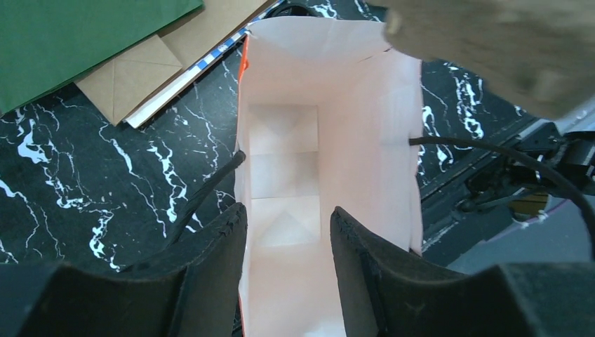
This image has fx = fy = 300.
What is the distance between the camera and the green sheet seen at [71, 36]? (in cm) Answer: Around 35.0 centimeters
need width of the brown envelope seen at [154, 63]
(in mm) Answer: Around 59 millimeters
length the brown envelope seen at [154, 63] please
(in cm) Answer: Around 11.6 centimeters
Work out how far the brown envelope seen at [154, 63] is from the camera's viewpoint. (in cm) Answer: Around 37.0 centimeters
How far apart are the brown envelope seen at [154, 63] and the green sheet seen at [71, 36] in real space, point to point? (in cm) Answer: Around 9.5 centimeters
